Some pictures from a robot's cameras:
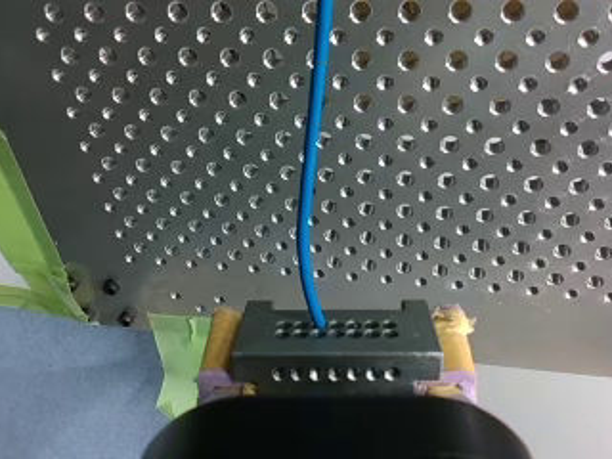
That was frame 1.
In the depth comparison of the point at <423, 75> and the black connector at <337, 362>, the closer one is the black connector at <337, 362>.
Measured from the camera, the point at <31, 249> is 0.378 m away.
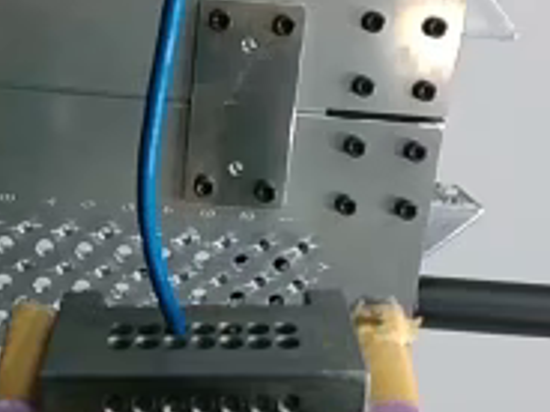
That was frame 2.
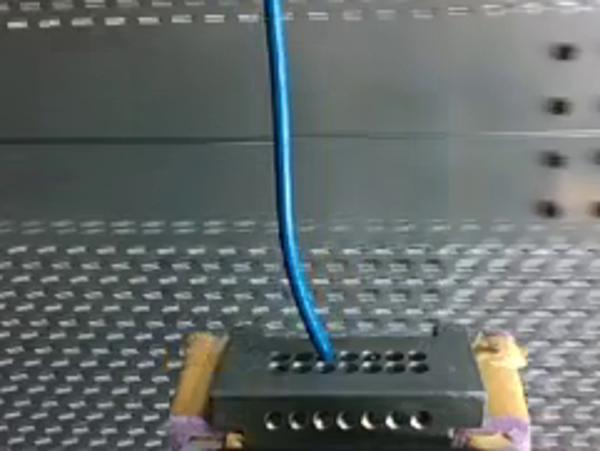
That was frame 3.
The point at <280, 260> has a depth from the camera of 0.475 m.
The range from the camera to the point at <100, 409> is 0.522 m.
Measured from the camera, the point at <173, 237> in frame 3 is 0.483 m away.
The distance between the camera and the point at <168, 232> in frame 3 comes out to 0.482 m.
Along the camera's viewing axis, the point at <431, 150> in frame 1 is 0.271 m out.
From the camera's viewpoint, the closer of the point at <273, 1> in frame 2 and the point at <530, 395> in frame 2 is the point at <273, 1> in frame 2.
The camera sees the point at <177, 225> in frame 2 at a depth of 0.441 m.
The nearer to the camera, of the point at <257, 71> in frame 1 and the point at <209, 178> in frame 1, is the point at <257, 71> in frame 1.
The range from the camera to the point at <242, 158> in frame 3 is 0.462 m.
